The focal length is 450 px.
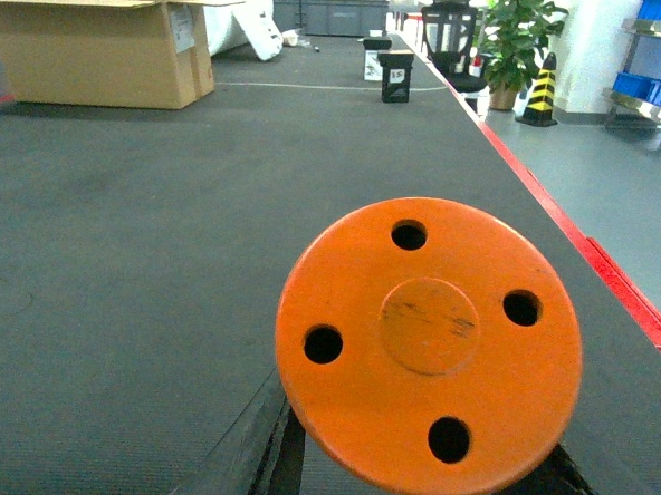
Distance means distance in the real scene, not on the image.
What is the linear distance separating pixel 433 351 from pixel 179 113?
1216 mm

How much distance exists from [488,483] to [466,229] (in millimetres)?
37

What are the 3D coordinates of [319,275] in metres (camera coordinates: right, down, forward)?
(-0.002, 0.004, 0.069)

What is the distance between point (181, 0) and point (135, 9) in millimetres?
116

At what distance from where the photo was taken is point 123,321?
0.452 m

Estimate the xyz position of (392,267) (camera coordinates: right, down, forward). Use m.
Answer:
(0.009, 0.003, 0.068)

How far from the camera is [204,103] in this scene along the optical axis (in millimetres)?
1247

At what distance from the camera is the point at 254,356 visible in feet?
1.348

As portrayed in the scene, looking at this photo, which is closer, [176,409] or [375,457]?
[375,457]

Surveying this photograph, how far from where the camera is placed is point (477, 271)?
0.067 metres

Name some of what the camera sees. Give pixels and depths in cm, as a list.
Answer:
- orange cap (427,343): 6.6 cm

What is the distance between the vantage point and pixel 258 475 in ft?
0.210

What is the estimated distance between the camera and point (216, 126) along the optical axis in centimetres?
105.8

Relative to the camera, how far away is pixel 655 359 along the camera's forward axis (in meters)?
0.409

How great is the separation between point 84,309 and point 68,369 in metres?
0.087

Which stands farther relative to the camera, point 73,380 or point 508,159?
point 508,159

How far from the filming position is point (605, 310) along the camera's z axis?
0.471 meters

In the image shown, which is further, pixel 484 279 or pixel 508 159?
pixel 508 159
